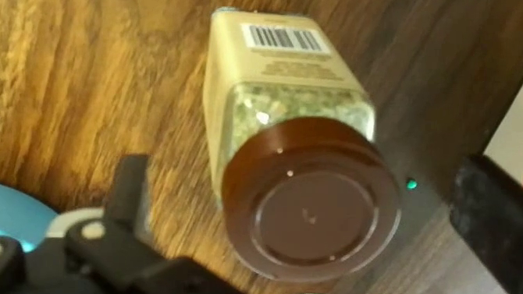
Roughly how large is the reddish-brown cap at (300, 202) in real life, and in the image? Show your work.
Actual span ≈ 4.3 cm
Endpoints: (226, 227), (390, 172)
Apparent span = √((390 - 226)² + (227 - 172)²) = 173 px
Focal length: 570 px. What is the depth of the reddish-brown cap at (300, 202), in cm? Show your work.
Depth = focal length · actual span / apparent span = 570 · 4.3 / 173 = 14.2 cm
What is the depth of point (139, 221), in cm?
12.9
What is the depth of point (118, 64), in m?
0.24
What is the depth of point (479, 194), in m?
0.14
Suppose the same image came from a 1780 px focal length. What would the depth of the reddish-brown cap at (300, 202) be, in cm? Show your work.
Depth = focal length · actual span / apparent span = 1780 · 4.3 / 173 = 44.2 cm
